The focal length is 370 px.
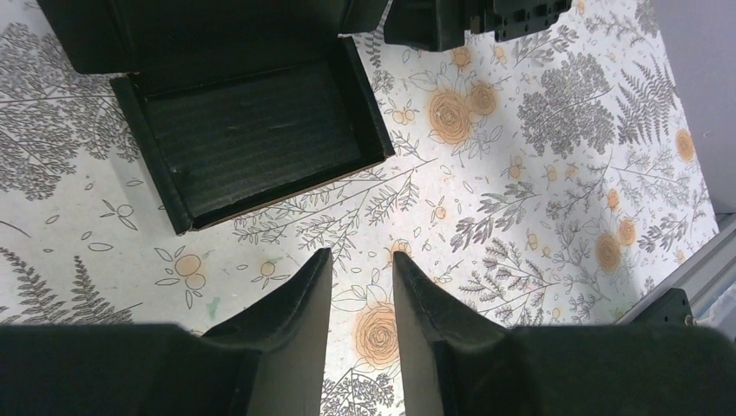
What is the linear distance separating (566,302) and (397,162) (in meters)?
0.20

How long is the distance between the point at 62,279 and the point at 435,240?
0.22 meters

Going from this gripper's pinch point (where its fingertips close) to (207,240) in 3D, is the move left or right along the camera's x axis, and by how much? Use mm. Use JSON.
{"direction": "left", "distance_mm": 88}

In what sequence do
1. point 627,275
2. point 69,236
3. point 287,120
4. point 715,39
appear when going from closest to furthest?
point 69,236 < point 287,120 < point 627,275 < point 715,39

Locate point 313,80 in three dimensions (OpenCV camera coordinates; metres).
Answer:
(-0.036, -0.086, 0.241)

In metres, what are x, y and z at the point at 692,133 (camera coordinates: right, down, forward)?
(0.414, -0.102, 0.474)

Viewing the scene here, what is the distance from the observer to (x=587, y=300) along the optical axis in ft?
1.13

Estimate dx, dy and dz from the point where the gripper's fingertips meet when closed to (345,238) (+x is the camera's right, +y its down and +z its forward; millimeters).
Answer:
(-14, -1, 94)

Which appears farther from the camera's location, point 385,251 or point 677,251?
point 677,251

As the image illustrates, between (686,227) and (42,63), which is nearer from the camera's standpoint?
(42,63)

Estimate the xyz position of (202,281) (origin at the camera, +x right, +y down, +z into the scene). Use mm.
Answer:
(-91, 38, 203)

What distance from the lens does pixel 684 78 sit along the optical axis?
474 mm

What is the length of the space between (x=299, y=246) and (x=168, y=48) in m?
0.12

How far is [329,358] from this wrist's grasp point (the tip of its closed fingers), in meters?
0.11

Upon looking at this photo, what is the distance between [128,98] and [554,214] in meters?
0.33

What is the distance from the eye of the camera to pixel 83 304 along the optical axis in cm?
17.8

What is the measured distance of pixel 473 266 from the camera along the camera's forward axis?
0.946 ft

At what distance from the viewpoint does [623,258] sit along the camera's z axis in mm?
377

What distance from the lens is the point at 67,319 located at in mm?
175

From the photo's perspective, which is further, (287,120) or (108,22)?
(287,120)

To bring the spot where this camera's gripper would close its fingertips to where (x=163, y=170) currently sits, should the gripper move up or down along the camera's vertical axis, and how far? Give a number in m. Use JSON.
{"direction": "up", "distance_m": 0.039}

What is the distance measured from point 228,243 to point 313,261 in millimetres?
100

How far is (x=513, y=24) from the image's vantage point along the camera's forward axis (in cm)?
20.5

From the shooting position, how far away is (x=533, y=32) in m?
0.22

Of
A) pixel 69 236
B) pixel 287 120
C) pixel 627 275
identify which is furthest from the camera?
pixel 627 275

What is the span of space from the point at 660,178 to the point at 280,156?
0.43m

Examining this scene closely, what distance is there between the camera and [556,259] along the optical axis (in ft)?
1.09
